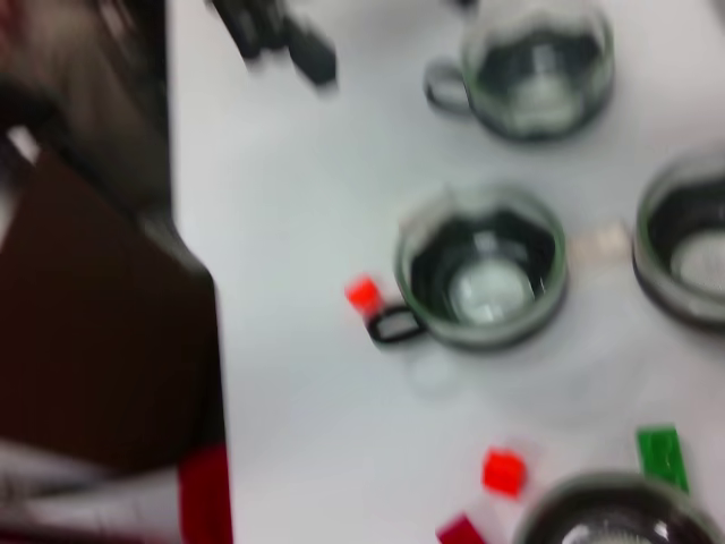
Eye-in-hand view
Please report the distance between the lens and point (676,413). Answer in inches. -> 11.8 inches
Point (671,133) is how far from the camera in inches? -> 14.2 inches
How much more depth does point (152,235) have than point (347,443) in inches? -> 35.5 inches
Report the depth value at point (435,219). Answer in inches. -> 13.7 inches
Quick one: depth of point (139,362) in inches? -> 41.5 inches
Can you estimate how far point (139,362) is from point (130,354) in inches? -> 1.0 inches
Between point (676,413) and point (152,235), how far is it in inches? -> 42.7 inches
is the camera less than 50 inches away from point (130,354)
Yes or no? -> Yes
